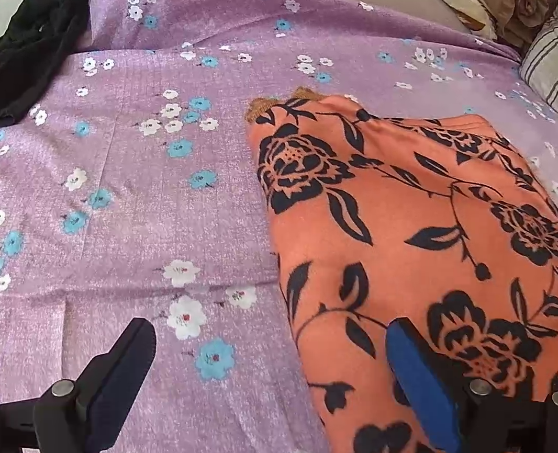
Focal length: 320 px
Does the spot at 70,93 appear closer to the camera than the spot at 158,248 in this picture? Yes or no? No
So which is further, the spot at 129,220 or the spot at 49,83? My answer is the spot at 49,83.
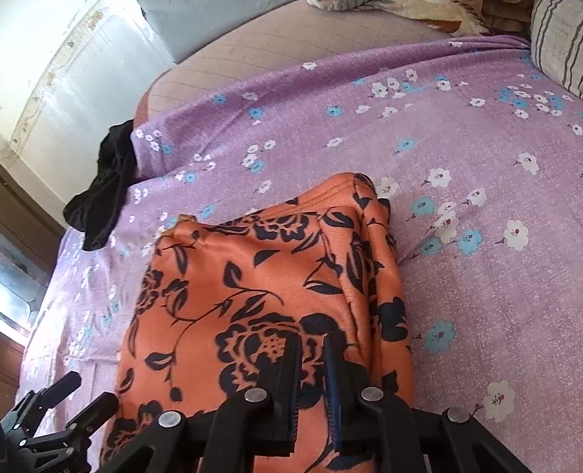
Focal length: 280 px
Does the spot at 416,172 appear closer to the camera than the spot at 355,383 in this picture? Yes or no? No
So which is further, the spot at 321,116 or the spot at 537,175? My answer is the spot at 321,116.
